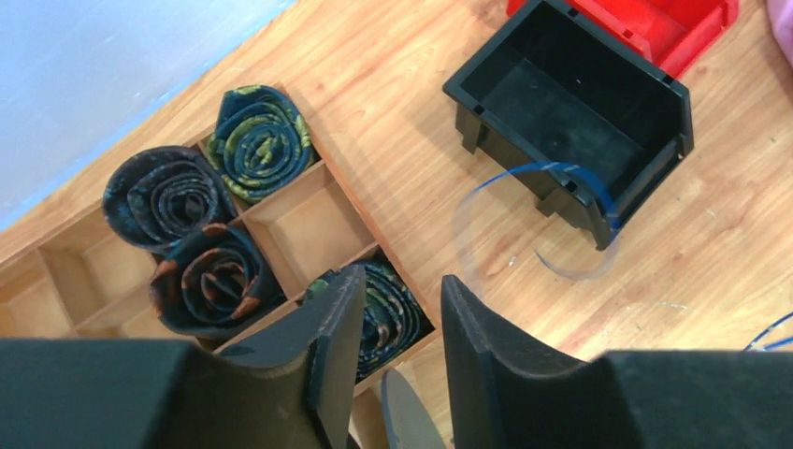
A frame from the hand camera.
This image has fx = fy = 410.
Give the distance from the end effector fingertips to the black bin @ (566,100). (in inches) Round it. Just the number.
12

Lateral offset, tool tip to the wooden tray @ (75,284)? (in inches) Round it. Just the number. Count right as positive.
-12

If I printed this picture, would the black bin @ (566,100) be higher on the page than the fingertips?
yes

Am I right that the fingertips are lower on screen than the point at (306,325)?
no

